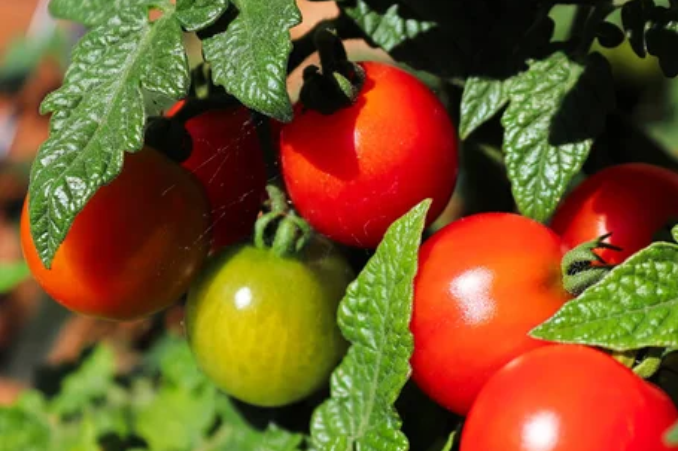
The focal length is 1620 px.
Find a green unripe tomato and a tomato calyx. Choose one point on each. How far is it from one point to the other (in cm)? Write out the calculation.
Green unripe tomato: at (268, 322), depth ≈ 32.6 cm
Tomato calyx: at (331, 76), depth ≈ 31.5 cm
Offset across the image ≈ 5.0 cm
Depth offset = 32.6 − 31.5 = 1.1 cm
Straight-line distance = √(offset across the image² + depth offset²) = √(5.0² + 1.1²) = 5.1 cm
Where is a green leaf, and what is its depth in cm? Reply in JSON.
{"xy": [376, 349], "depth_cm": 31.2}
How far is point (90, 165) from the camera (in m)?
0.29
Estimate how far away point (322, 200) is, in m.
0.32
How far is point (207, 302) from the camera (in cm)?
32.9
